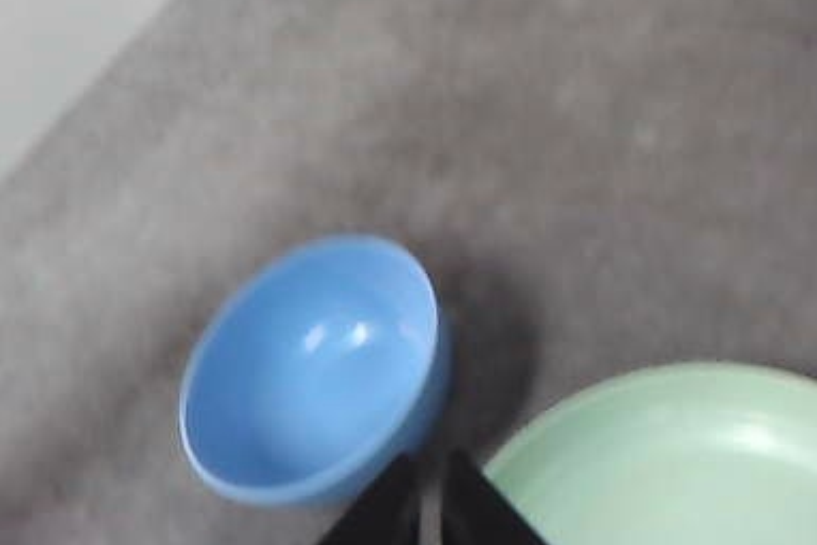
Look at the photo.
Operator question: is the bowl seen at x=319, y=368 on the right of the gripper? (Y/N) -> N.
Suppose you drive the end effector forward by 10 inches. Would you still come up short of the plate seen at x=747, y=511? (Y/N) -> N.
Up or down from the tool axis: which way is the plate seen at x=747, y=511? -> Down.
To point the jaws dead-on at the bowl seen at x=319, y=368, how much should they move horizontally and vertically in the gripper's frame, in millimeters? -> 54 millimeters left; 159 millimeters down.
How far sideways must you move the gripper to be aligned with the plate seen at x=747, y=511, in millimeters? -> 117 millimeters right.
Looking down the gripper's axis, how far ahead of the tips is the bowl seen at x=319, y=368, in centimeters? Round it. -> 33 centimeters.
